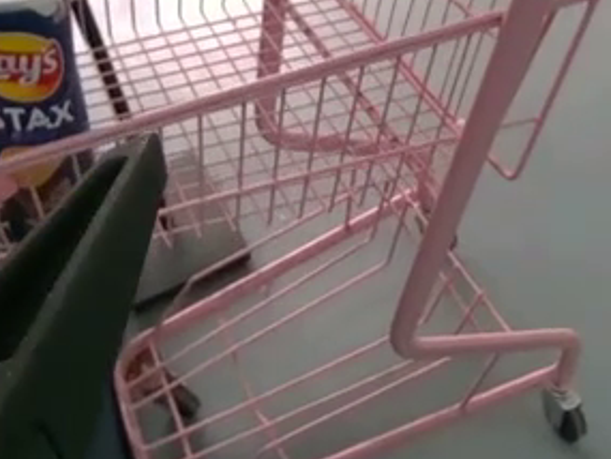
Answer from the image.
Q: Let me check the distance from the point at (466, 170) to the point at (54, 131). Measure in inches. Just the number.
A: 11.6
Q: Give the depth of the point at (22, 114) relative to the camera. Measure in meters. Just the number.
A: 0.448
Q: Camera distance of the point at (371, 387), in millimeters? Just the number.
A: 1082
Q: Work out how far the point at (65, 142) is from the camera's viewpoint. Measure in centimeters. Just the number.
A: 44.1
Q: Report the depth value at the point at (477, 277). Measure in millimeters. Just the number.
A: 1219
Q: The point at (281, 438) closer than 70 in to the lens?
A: Yep.
